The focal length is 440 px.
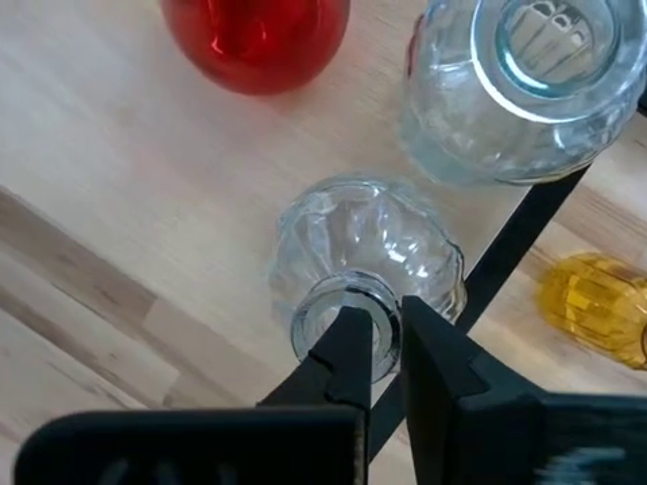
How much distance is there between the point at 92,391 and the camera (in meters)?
0.380

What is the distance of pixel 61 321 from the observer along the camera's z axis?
37.8 centimetres

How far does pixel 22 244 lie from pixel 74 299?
64 mm

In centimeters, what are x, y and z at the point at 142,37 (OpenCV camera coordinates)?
(-8.1, -9.2, 19.8)

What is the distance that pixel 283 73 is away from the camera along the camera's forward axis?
0.162m

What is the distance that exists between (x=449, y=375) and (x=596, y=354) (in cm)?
32.8

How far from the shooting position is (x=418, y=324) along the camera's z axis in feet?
0.291

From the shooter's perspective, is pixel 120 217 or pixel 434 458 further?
pixel 120 217

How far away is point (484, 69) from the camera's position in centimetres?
10.3

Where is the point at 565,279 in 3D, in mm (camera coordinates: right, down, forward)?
(168, 26, 297)

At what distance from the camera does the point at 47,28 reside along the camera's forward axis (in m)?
0.203

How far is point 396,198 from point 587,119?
0.052 metres

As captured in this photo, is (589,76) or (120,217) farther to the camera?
(120,217)

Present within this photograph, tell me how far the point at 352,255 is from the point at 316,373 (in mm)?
55

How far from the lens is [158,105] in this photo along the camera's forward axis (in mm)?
200

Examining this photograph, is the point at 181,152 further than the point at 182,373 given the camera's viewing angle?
No

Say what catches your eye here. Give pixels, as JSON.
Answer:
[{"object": "small clear vase", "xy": [371, 263]}]

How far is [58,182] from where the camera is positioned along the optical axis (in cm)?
21.0
